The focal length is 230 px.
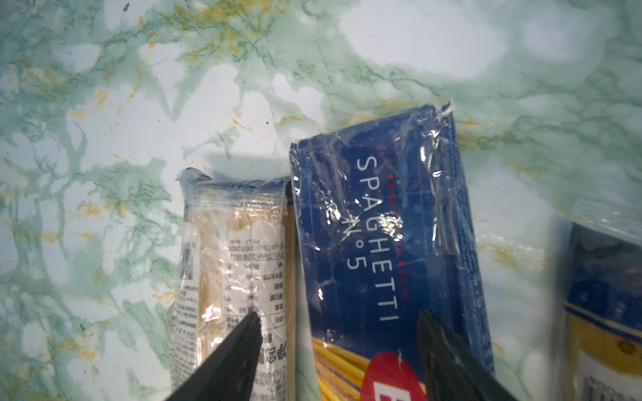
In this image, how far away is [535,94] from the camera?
0.105 metres

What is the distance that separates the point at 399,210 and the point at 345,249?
0.027 metres

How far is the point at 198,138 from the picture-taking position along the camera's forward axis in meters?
0.163

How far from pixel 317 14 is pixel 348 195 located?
0.110 meters

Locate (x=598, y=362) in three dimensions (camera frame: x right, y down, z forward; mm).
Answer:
(97, 59, 84)

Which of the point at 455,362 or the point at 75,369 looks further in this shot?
the point at 75,369

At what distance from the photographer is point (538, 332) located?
0.106 meters

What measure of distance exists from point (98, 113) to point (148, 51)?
0.074 meters

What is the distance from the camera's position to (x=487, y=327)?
102mm

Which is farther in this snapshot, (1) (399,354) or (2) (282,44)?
(2) (282,44)

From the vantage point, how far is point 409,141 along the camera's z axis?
0.091m

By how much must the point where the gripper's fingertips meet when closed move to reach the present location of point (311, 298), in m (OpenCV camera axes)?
(-0.011, -0.006, 0.008)

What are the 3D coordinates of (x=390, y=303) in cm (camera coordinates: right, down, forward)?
(2.2, 4.2, 9.3)

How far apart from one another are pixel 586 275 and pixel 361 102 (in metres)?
0.123

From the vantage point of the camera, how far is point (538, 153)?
0.105m

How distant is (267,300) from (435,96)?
0.436 ft

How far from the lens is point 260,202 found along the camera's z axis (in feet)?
0.383

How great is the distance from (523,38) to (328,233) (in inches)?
4.90

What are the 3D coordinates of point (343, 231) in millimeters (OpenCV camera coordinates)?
(3, 15, 97)

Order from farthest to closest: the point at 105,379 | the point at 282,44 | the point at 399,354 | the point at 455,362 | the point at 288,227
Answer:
the point at 105,379 → the point at 282,44 → the point at 288,227 → the point at 399,354 → the point at 455,362

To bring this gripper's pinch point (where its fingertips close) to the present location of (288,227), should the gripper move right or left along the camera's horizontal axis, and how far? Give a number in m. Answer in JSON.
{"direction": "left", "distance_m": 0.025}

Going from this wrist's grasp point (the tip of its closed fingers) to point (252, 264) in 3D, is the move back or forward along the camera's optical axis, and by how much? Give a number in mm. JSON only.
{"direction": "forward", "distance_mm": 23}

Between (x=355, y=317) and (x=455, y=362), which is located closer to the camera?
(x=455, y=362)

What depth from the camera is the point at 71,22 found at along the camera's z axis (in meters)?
0.203

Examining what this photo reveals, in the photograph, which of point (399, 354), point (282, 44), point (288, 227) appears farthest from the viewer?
point (282, 44)

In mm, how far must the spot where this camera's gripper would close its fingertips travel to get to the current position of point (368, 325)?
14

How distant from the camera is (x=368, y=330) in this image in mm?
96
